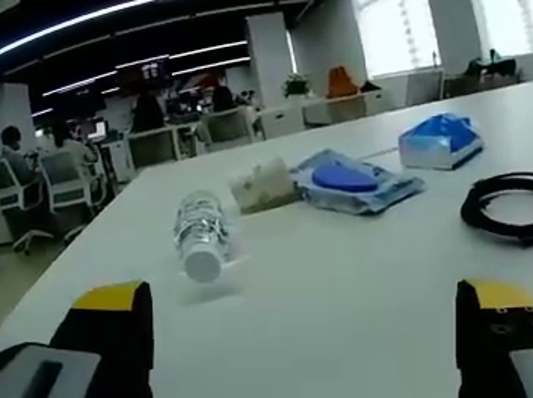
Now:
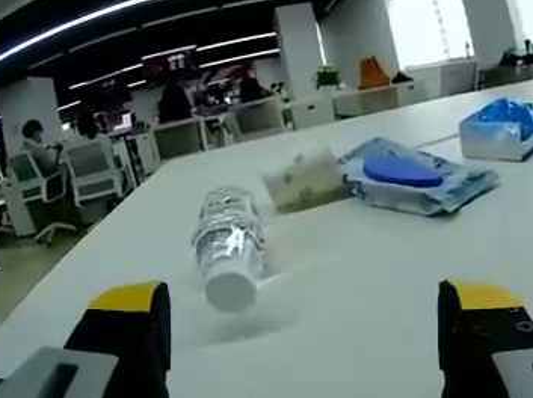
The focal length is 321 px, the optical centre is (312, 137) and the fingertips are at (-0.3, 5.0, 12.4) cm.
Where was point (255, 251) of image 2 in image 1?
[222, 244]
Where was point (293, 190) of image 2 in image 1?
[253, 195]
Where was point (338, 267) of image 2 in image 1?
[285, 254]
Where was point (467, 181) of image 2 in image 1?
[394, 187]
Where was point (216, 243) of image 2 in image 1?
[192, 235]
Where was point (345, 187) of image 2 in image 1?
[295, 192]
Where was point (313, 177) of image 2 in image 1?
[269, 184]
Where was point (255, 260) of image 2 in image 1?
[222, 250]
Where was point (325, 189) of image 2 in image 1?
[279, 194]
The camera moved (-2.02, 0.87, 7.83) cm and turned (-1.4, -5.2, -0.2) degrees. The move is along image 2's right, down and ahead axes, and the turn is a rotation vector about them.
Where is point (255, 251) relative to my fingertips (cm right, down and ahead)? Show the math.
In image 1: (222, 244)
Lens distortion: too large to triangulate
Depth ≈ 21.1 cm
Right of the camera ≈ -3.9 cm
Down from the camera ≈ 8.0 cm
From the fingertips = (right, down, depth) - fingertips = (-3.9, 8.0, 21.1) - (-0.3, 5.0, 12.4) = (-3.6, 3.0, 8.7) cm
Is that point where the fingertips would close? no
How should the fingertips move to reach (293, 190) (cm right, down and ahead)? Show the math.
In image 1: (253, 195)
Lens distortion: too large to triangulate
Depth ≈ 36.6 cm
Right of the camera ≈ -2.2 cm
Down from the camera ≈ 6.2 cm
From the fingertips = (right, down, depth) - fingertips = (-2.2, 6.2, 36.6) - (-0.3, 5.0, 12.4) = (-1.9, 1.2, 24.2) cm
Is that point where the fingertips would close? no
